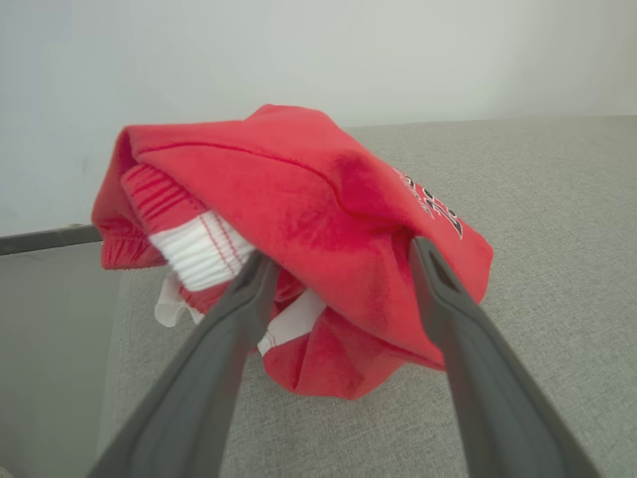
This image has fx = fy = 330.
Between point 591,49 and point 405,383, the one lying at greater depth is point 591,49.
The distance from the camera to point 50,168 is twenty-six inches.
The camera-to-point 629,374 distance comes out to eight inches.
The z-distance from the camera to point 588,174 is fifteen inches.
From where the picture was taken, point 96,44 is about twenty-one inches away.
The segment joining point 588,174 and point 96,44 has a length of twenty-nine inches.
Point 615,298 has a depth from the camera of ten inches.
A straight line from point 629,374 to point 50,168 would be thirty-five inches long.
